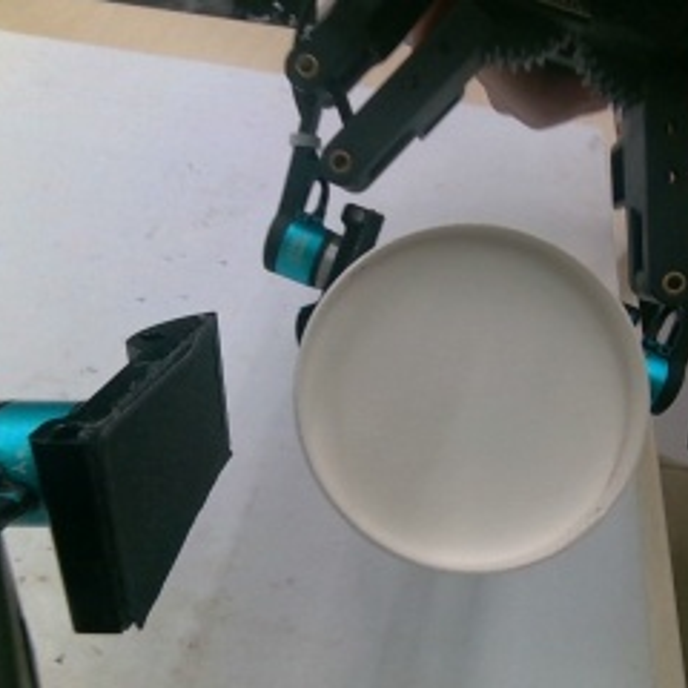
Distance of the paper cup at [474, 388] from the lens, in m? 0.090 m
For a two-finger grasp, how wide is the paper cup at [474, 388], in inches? 2.0 in
